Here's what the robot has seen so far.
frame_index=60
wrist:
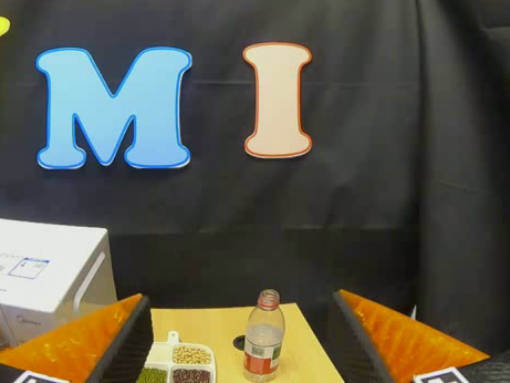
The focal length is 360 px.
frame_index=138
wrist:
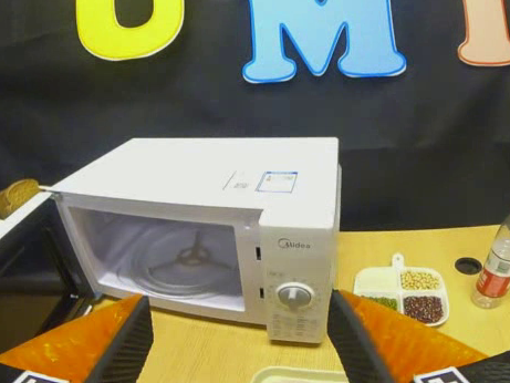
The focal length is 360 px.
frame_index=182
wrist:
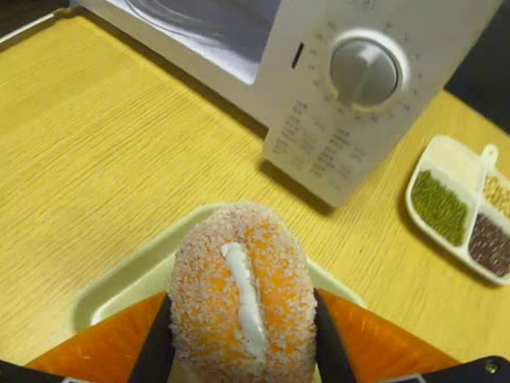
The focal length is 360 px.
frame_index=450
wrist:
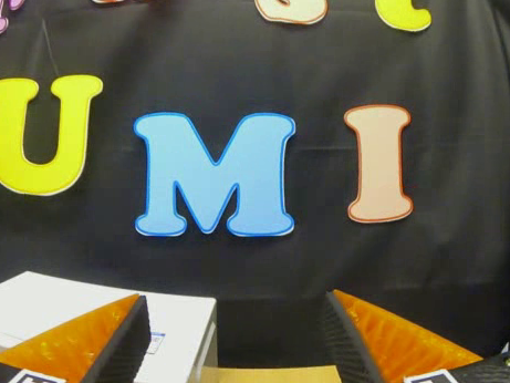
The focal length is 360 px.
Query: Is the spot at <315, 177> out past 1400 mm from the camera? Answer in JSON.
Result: {"answer": false}
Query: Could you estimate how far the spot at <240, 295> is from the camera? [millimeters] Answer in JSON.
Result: {"answer_mm": 703}
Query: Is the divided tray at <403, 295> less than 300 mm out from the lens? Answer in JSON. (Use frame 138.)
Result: {"answer": false}
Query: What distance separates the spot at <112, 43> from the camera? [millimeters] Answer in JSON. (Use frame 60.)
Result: {"answer_mm": 601}
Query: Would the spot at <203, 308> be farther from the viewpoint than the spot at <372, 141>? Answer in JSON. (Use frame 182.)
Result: {"answer": false}
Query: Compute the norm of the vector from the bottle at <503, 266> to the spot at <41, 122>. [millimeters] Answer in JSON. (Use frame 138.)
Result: {"answer_mm": 993}
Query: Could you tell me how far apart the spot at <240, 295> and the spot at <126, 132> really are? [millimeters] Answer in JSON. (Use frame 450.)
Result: {"answer_mm": 443}
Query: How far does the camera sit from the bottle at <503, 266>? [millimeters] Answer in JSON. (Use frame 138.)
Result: {"answer_mm": 403}
